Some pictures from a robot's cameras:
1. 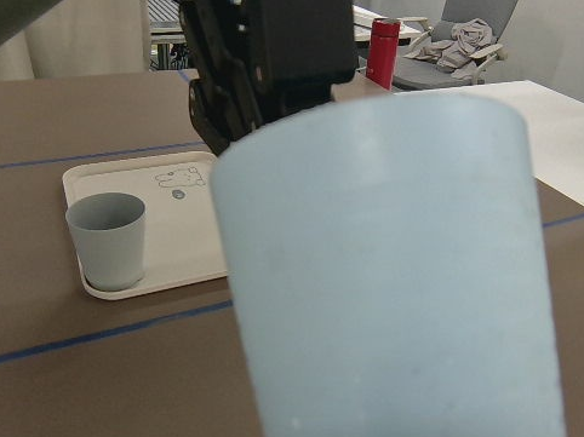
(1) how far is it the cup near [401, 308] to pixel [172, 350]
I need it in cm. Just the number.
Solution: 44.4
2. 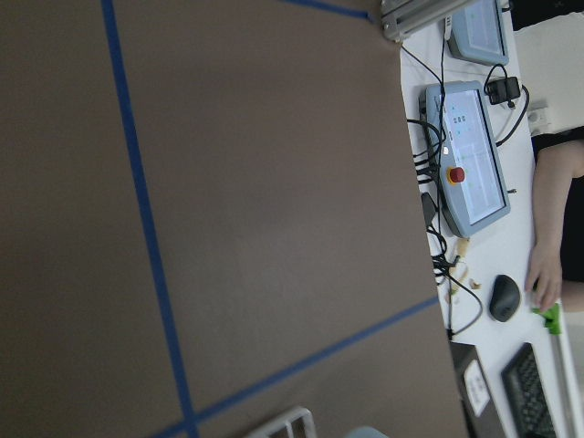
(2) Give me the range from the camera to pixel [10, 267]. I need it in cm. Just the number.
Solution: 29.9
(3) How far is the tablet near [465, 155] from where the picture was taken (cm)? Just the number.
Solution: 85.4
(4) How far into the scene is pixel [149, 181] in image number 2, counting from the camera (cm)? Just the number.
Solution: 36.7
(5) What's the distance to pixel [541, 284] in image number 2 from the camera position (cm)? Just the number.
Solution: 104.5
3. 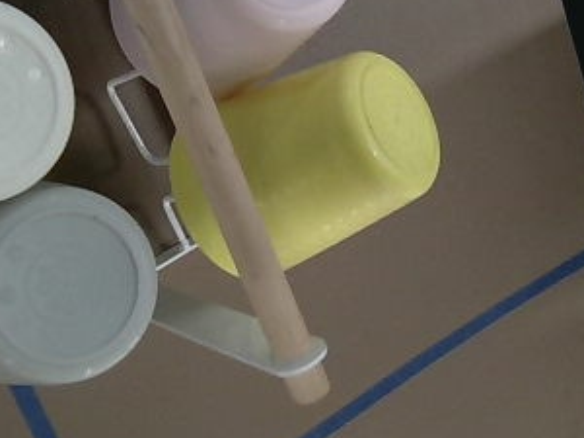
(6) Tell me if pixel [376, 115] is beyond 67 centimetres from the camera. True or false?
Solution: False.
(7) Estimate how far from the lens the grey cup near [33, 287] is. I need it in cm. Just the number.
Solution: 25.4
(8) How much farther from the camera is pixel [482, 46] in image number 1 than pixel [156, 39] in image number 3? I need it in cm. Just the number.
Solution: 253.7
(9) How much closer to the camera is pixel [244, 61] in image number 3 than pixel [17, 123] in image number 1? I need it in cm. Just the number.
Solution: 64.6
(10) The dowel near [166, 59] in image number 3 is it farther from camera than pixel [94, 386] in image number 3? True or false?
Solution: False.
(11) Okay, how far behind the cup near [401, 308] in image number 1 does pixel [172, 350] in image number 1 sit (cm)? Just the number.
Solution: 41.0
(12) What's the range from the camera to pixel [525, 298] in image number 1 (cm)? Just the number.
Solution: 12.8
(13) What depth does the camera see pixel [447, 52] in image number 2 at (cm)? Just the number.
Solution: 89.6
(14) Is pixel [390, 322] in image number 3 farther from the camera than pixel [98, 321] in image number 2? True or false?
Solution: True.
